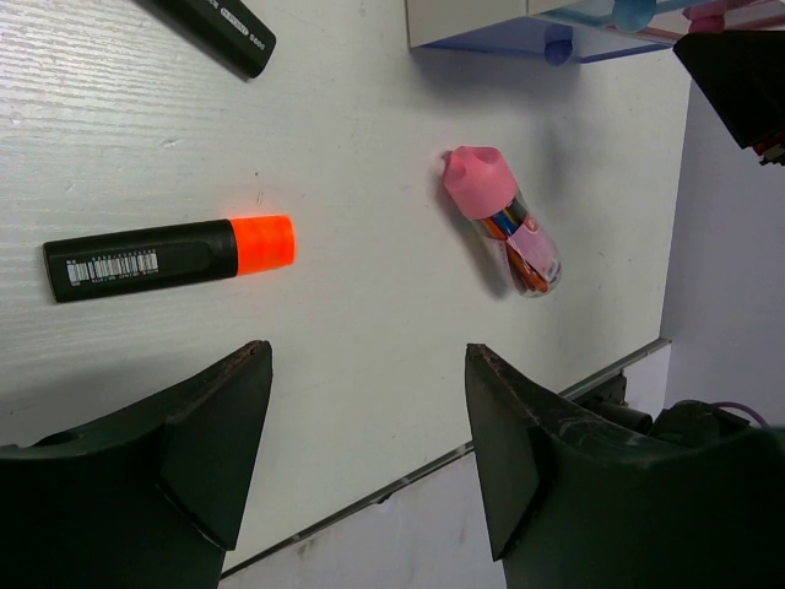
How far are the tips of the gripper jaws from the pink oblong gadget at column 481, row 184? About 7.8 inches straight-line.
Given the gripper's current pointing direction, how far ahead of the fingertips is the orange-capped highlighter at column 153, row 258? About 2.3 inches, forward only.
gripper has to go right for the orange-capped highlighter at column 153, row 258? no
